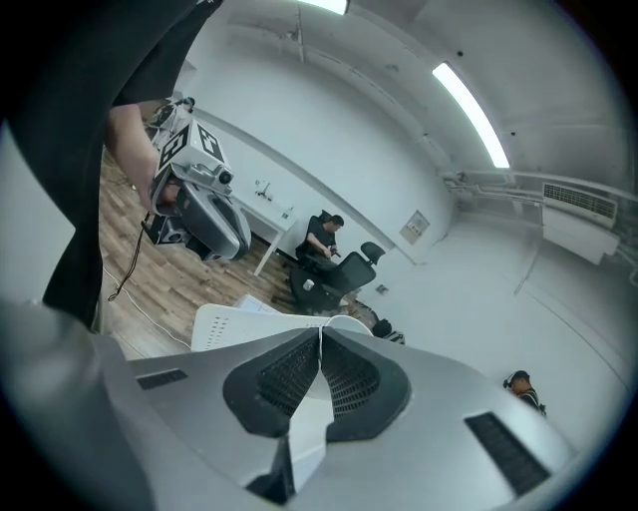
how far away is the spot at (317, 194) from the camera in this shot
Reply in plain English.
Somewhere near 2.40 m.
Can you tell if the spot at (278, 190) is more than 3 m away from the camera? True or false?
false
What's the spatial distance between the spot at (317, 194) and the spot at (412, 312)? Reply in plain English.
Roughly 2.71 m in a straight line.
